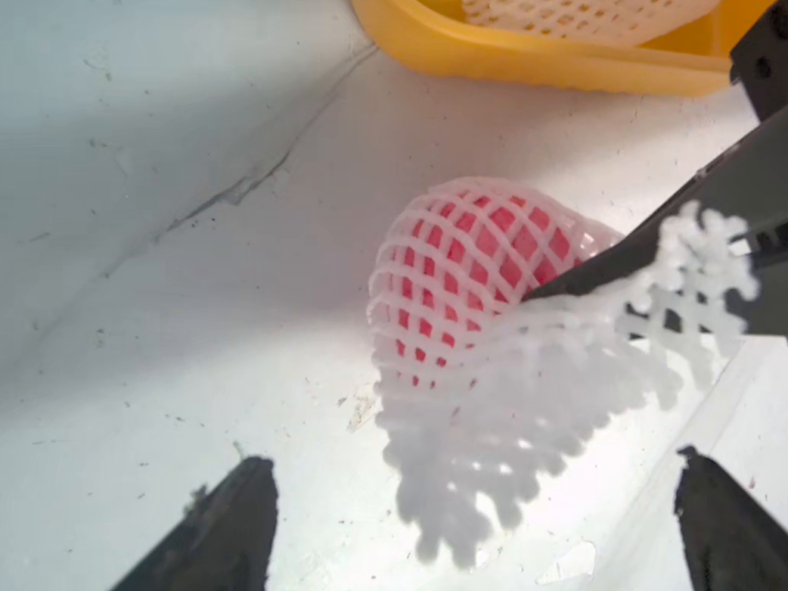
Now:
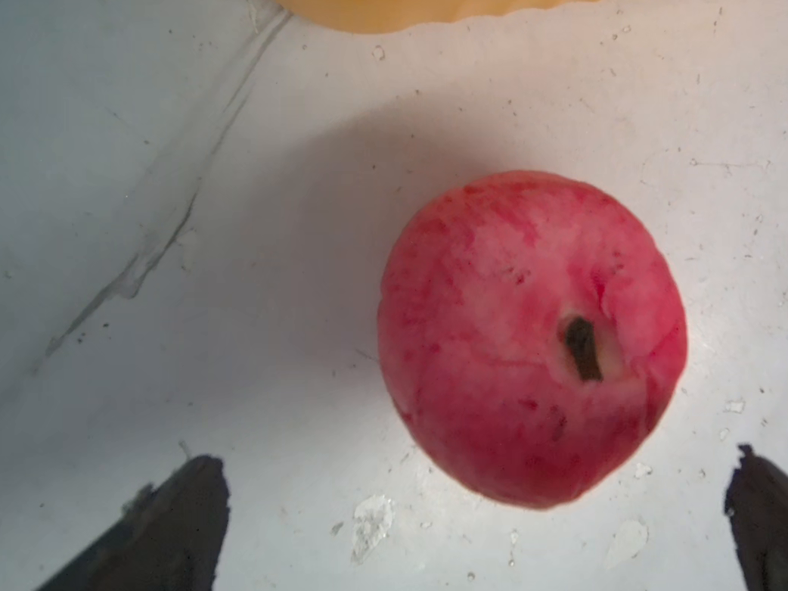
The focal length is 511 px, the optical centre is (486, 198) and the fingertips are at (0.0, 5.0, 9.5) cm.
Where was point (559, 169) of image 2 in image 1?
[529, 185]
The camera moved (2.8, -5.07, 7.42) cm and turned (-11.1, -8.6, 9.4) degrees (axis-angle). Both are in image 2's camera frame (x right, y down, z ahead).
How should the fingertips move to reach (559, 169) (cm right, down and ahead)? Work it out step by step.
In image 1: (529, 185)
Lens distortion: small
With the camera's turn undone = (529, 185) rotated by (11.1, 8.6, -9.4) degrees = (599, 69)
Shift in y = 69 - 169 = -100 px
Pixels from centre = 69 - 198 = -129 px
Depth = (focal length * move down - pixels from centre * move ahead) / shift = (511 * (-5.07) - (-129) * 7.42) / (-100) = (-2590.77 - (-957.18)) / (-100) = -1633.59 / (-100) = 16.3 cm
Right of the camera = (x - centre x) * depth / focal length = (559 - 486) * 16.3 / 511 = 2.3 cm
Down from the camera = (y - centre y) * depth / focal length = (169 - 198) * 16.3 / 511 = -0.9 cm
From the fingertips = (right, down, depth) - fingertips = (2.3, -0.9, 16.3) - (0.0, 5.0, 9.5) = (2.3, -5.9, 6.8) cm
Is that point where the fingertips would close? no
